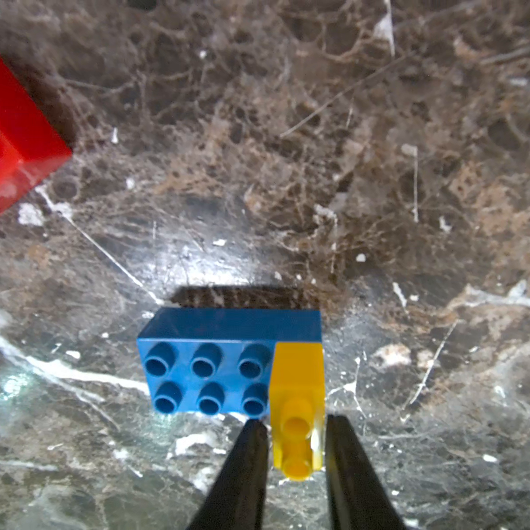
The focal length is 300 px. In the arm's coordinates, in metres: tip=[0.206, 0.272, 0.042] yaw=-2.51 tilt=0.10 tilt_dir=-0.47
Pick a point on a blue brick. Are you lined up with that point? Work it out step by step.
Blue brick: pixel (208, 367)
Spot straight below the gripper: (298, 433)
Gap right in the image ≈ -0.033 m
Gap up in the image ≈ 0.011 m
Image right, in the arm's axes = (cos(yaw), sin(yaw)) = (cos(-2.51), sin(-2.51)) = (-0.807, -0.590)
Image up, in the arm's axes = (-sin(yaw), cos(yaw)) = (0.590, -0.807)
Move = gap right · image right + gap up · image up = -0.033 · (-0.807, -0.590) + 0.011 · (0.590, -0.807) = (0.033, 0.011) m
Target = tip + move = (0.206, 0.272) + (0.033, 0.011) = (0.239, 0.283) m
Distance to move = √(0.033² + 0.011²) = 0.035 m
Lined up (within 0.02 m)? 0.035 ≥ 0.02, so no
